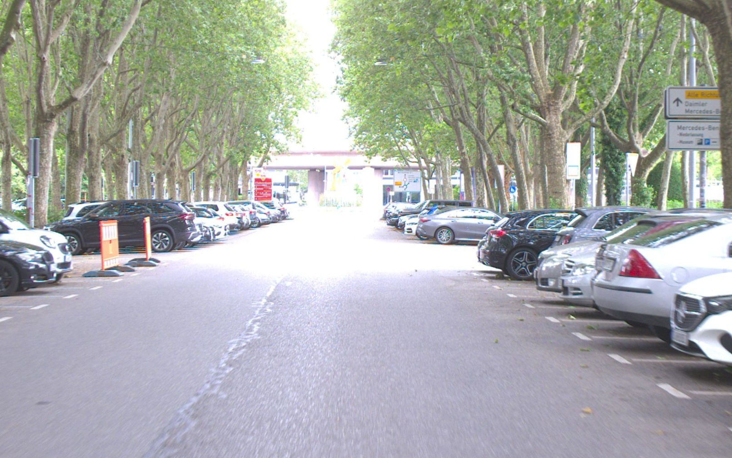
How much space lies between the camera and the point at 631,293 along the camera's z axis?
15.7 metres

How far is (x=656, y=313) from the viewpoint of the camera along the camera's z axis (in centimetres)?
1549

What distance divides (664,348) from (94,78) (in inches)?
1771

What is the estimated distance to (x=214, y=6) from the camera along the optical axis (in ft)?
182

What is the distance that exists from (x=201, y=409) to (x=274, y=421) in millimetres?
889

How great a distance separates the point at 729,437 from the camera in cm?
1014

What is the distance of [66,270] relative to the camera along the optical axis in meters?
25.9

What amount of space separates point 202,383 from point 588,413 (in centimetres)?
332

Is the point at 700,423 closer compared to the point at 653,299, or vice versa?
the point at 700,423

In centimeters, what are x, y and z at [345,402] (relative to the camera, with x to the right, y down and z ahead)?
(-15, 128, 1155)

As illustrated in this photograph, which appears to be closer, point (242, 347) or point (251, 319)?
point (242, 347)

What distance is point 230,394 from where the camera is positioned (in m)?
12.0

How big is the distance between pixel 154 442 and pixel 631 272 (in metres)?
7.48

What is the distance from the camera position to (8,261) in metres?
25.4

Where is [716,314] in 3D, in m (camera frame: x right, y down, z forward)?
(2.99, 0.72, 13.26)

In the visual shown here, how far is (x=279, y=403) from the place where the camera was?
11.4 meters

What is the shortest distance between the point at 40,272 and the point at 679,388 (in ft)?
48.5

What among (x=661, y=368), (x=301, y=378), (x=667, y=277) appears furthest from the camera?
(x=667, y=277)

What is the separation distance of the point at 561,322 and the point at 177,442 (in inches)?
434

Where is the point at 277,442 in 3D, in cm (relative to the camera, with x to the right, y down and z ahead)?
(-54, 130, 953)

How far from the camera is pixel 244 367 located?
14.0 metres

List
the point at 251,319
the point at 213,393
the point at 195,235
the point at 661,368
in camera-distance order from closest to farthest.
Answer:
1. the point at 213,393
2. the point at 661,368
3. the point at 251,319
4. the point at 195,235

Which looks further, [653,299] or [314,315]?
[314,315]
